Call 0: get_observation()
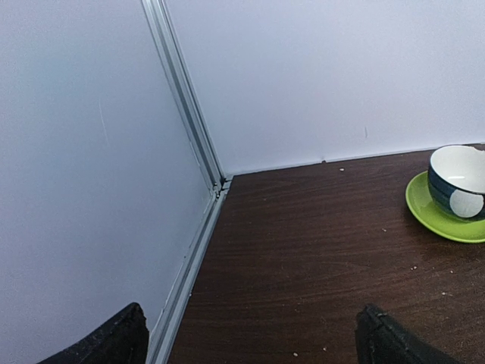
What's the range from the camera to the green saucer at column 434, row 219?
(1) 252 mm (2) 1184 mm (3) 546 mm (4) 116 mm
1
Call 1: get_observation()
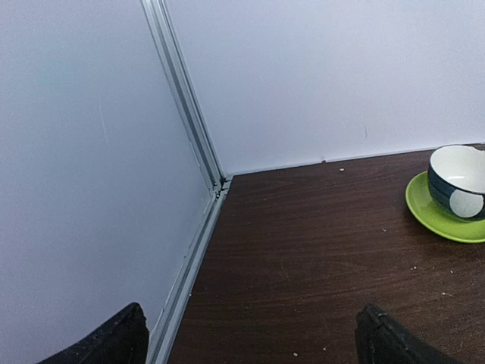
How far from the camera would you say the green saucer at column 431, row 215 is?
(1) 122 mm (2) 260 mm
2
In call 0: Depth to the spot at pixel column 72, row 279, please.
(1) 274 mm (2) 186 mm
2
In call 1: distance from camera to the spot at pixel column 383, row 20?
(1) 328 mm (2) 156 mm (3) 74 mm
1
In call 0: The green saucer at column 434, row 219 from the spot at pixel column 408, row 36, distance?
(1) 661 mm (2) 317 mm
2
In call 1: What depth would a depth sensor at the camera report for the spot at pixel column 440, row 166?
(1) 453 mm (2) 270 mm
2
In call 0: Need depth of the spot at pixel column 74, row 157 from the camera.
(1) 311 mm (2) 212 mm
2
